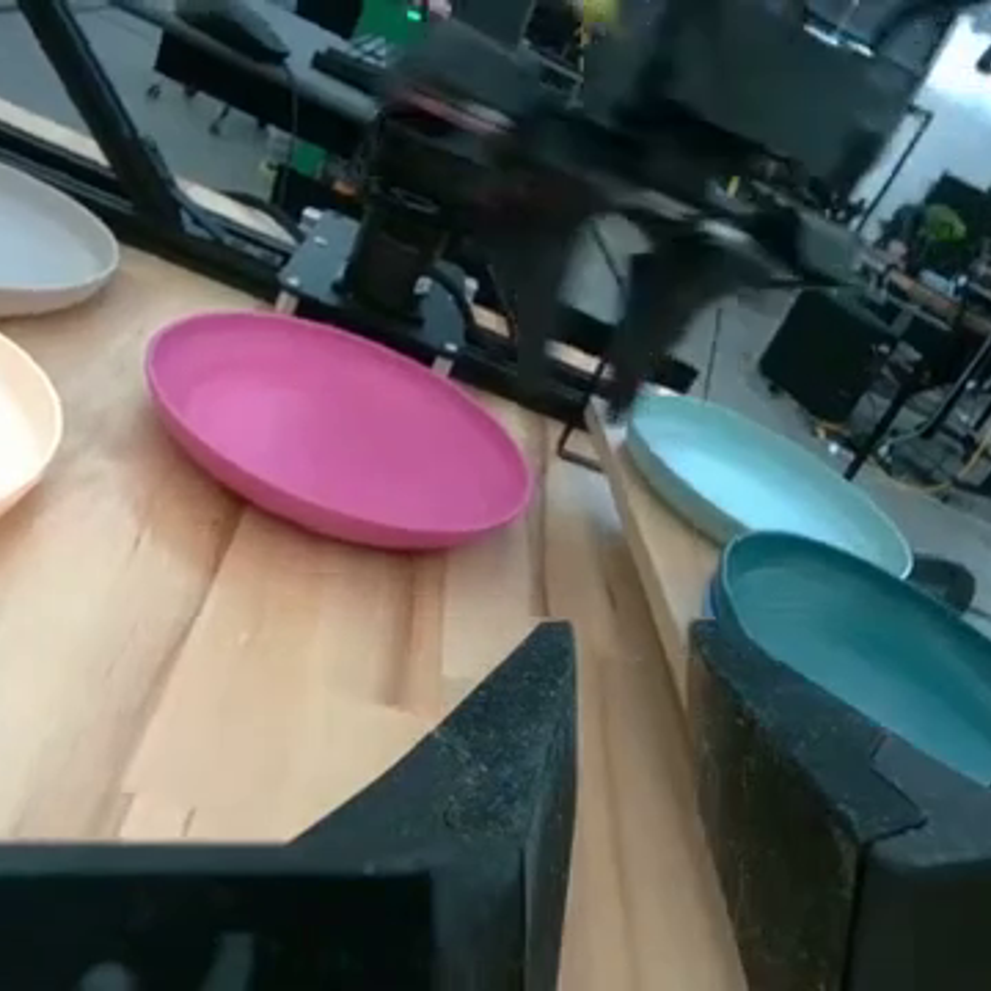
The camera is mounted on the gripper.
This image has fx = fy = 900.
- How far apart sideways are the gripper tips and the dark teal plate at column 802, row 601, and in what direction?
- right 98 mm
- Horizontally speaking, is the pink plate at column 331, row 430 right of the tool tip? (Y/N)
- N
- How much farther forward along the gripper's pointing direction is the dark teal plate at column 802, row 601 than the fingertips?
- approximately 271 mm
- Must the jaws be moved left so they line up with the light blue plate at column 730, row 472? (Y/N)
- N
- Along the viewing direction, how far away is the light blue plate at column 730, row 472?
- approximately 540 mm
